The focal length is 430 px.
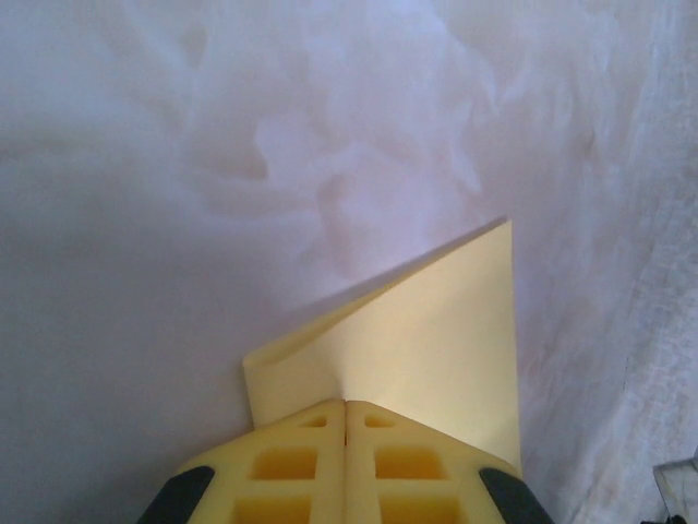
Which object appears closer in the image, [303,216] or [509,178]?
[303,216]

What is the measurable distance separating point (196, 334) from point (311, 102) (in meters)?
0.047

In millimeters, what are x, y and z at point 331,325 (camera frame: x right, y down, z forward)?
(-2, 13, 90)

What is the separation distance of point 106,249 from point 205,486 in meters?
0.037

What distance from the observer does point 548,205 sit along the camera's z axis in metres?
0.152

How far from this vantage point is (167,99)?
0.064 meters

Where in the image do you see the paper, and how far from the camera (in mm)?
[436, 337], 115 mm

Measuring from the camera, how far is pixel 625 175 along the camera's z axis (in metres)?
0.202

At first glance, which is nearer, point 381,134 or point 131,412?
point 131,412

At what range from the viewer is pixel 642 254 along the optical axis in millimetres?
236

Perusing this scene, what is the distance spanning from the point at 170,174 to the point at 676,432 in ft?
1.531

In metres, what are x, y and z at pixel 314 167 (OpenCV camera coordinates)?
(-0.005, -0.019, 0.083)

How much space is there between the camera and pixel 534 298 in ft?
0.503

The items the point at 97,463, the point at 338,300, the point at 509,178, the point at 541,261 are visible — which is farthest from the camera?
the point at 541,261

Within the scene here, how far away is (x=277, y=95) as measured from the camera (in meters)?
0.076

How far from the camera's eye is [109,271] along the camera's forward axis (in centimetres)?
6.2

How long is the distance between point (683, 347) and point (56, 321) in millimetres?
427

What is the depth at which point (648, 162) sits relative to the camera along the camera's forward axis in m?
0.223
